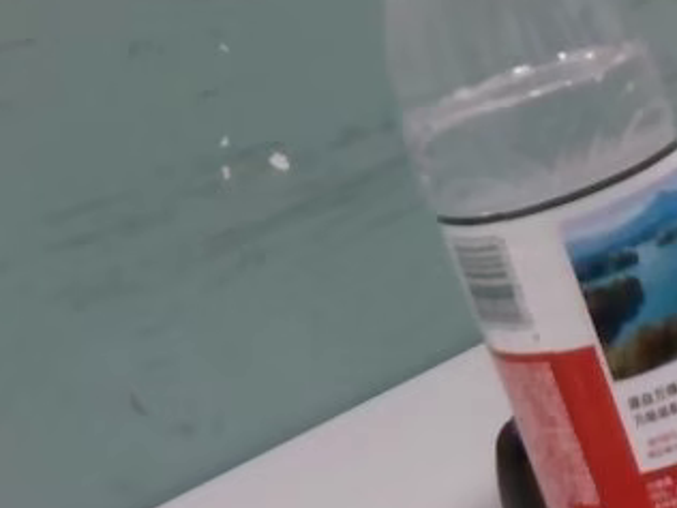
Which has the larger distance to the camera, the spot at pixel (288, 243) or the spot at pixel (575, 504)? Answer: the spot at pixel (288, 243)
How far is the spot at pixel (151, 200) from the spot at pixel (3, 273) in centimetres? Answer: approximately 7.4 centimeters
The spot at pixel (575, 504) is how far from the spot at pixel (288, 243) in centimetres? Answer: approximately 29.7 centimeters
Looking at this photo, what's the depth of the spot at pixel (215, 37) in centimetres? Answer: approximately 58.8 centimeters
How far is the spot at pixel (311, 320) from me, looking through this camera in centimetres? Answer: approximately 61.4 centimeters
